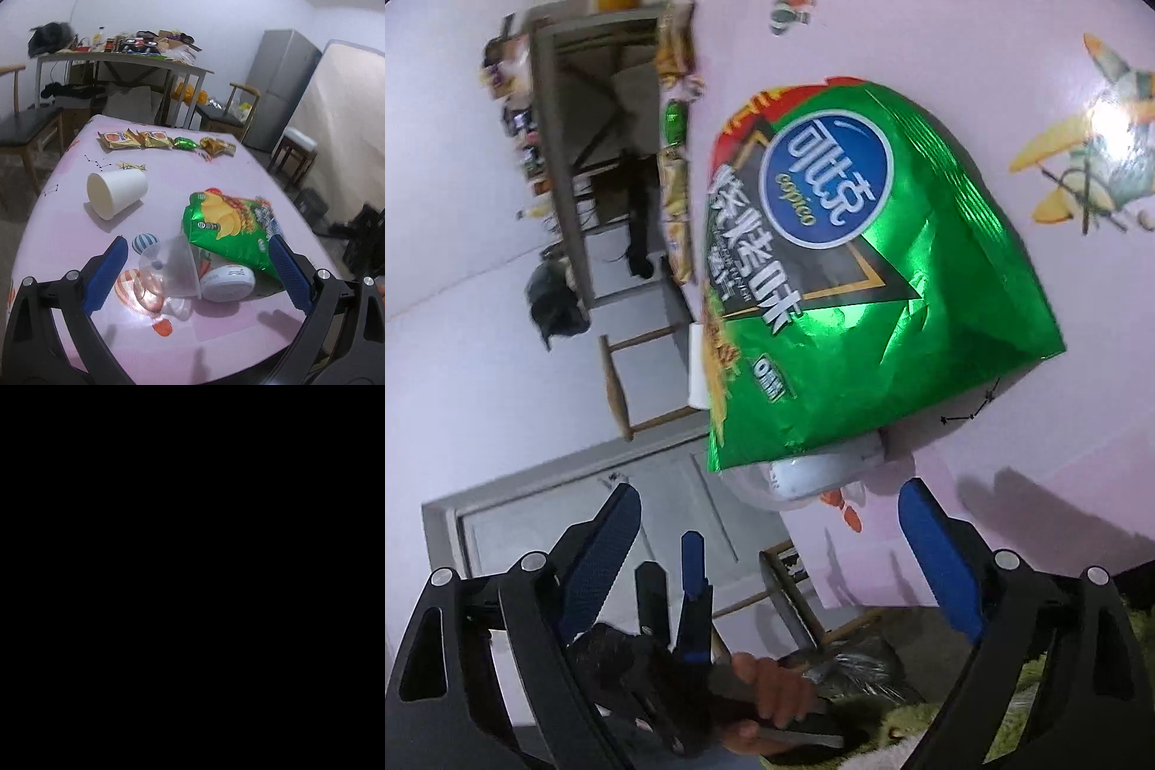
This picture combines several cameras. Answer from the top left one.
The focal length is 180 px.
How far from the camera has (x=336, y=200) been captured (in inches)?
50.49

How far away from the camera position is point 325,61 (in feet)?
4.086

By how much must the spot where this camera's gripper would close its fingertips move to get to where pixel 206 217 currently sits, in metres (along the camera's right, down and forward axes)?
(0.012, -0.001, 0.086)

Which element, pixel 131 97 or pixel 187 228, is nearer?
pixel 187 228

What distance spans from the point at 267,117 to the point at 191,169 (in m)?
1.912

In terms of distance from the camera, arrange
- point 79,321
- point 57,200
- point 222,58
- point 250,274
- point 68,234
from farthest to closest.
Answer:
point 222,58 → point 57,200 → point 68,234 → point 250,274 → point 79,321

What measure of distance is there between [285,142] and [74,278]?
1.716 meters

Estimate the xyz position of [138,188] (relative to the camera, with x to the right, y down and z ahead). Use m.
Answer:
(-0.083, -0.006, 0.269)

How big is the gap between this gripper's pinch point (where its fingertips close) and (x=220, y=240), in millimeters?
69

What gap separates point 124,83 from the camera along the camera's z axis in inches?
62.81

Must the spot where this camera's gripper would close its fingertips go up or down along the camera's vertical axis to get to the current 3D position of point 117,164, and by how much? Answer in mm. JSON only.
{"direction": "up", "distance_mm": 95}

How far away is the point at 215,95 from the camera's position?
2249 millimetres

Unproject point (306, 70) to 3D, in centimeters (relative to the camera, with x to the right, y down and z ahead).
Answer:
(134.8, -145.4, 148.4)

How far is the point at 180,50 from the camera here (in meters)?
1.143

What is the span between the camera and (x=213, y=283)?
176 millimetres

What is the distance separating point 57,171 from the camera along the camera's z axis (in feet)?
1.000

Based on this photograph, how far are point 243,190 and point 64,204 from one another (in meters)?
0.394

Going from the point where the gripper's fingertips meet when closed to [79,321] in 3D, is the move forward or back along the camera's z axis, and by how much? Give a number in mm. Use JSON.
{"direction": "back", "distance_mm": 87}

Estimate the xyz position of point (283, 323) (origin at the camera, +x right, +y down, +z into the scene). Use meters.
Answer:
(0.128, 0.191, 0.188)

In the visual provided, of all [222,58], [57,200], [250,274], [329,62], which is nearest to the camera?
[250,274]

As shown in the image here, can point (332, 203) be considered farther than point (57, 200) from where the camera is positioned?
Yes

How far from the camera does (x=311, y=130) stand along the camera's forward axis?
1.554 m

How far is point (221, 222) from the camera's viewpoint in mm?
217

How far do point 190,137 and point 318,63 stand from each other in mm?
2195

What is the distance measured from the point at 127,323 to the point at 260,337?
16.7 centimetres

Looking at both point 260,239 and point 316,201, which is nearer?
point 260,239

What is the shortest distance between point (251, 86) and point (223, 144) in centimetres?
197.0
